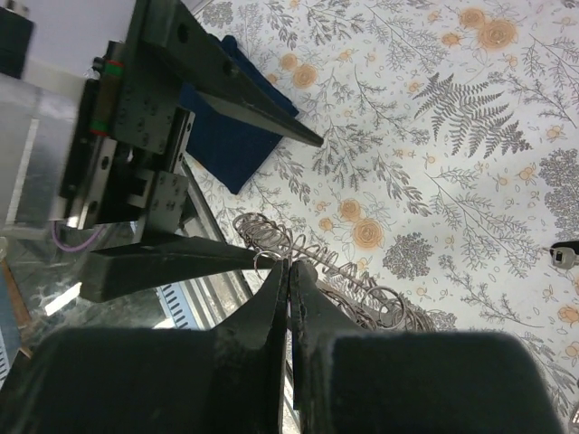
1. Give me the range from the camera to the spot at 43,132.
~9.5 cm.
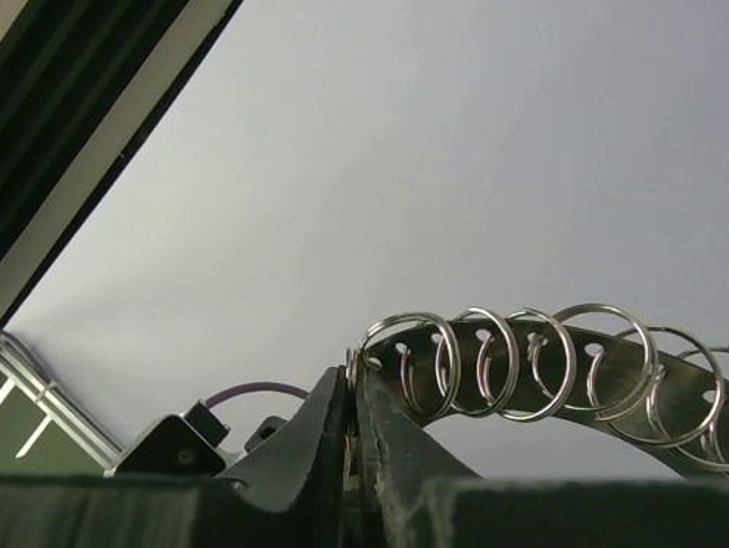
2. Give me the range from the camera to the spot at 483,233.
~74.3 cm.
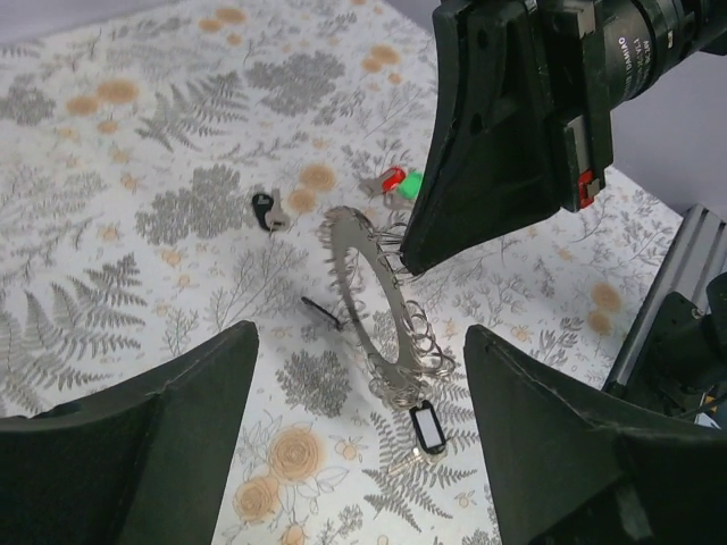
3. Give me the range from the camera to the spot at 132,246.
~39.0 cm.
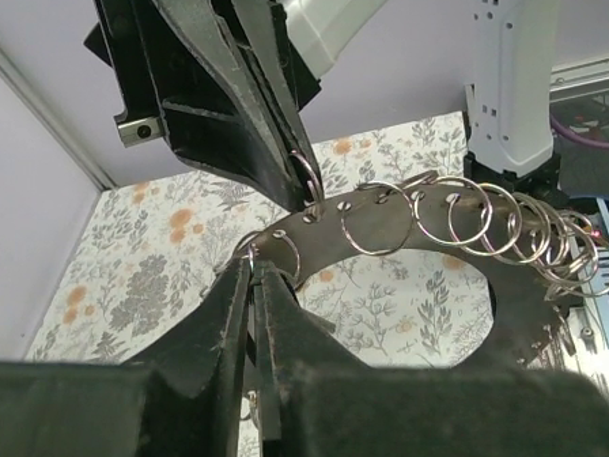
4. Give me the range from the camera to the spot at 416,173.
~80.1 cm.
